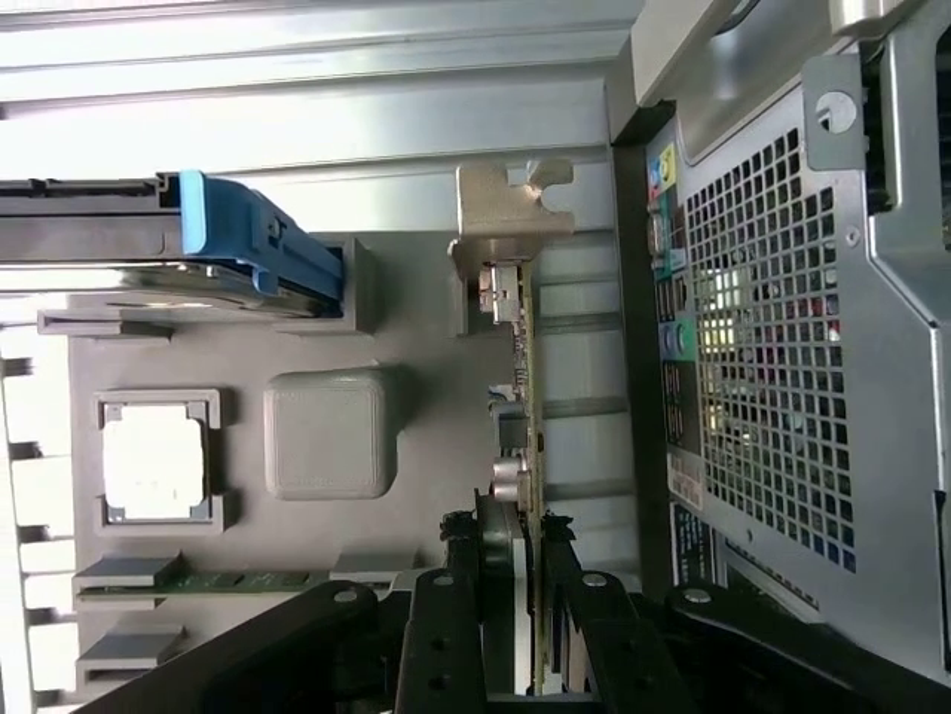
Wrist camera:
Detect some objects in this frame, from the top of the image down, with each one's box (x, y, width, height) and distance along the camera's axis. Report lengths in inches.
1. metal computer case: [667, 0, 284, 681]; 5.7 in
2. gray plastic box: [264, 367, 137, 133]; 5.2 in

